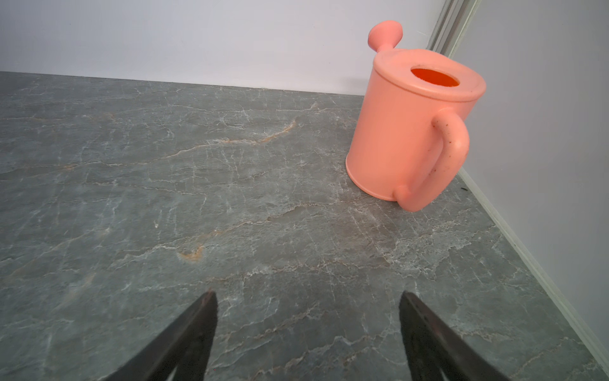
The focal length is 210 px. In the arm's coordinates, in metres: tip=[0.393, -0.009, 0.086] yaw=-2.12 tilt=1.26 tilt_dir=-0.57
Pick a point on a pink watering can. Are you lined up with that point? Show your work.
Pink watering can: pixel (412, 132)
Where the gripper would land, going straight down: (299, 346)
Gap right in the image ≈ 0.091 m
Gap up in the image ≈ 0.133 m
Image right, in the arm's axes = (cos(yaw), sin(yaw)) = (cos(-2.12), sin(-2.12)) = (-0.522, -0.853)
Image up, in the arm's axes = (-sin(yaw), cos(yaw)) = (0.853, -0.522)
Move = gap right * image right + gap up * image up = 0.091 * (-0.522, -0.853) + 0.133 * (0.853, -0.522) = (0.066, -0.147) m
New position = tip + move = (0.393, -0.009) + (0.066, -0.147) = (0.459, -0.156) m
Distance to move = sqrt(0.066^2 + (-0.147)^2) = 0.161 m
Lined up (within 0.02 m)? 0.161 >= 0.02, so no
